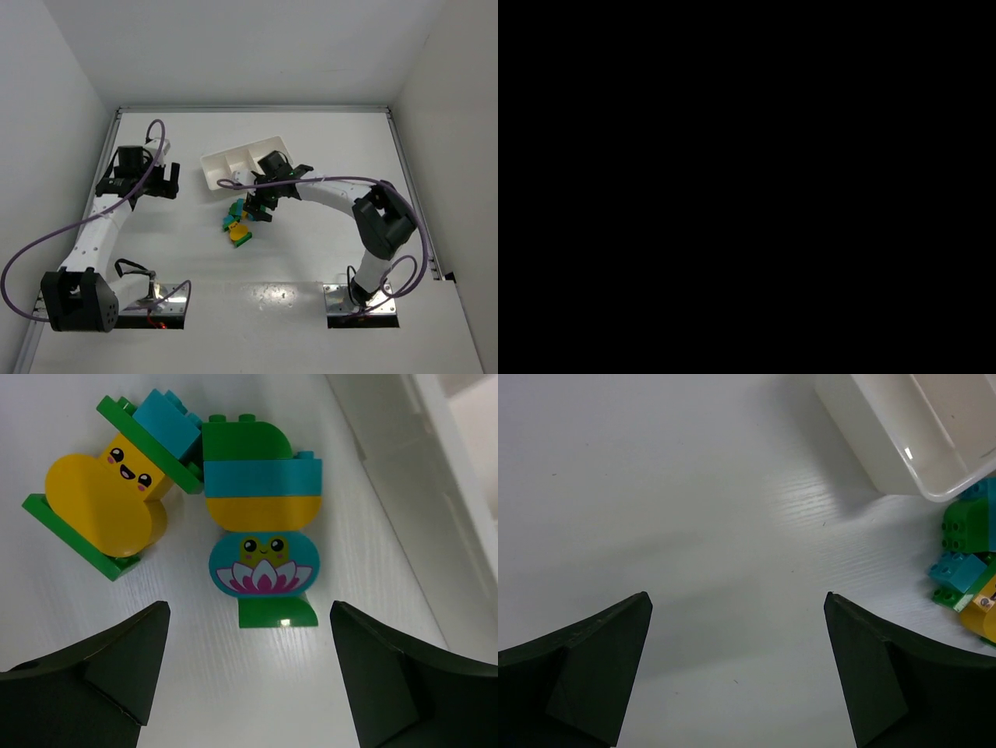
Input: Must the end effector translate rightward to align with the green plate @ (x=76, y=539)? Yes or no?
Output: no
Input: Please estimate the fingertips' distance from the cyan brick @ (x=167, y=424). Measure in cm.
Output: 10.3
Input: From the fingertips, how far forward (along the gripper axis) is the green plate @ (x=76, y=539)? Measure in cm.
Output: 4.1
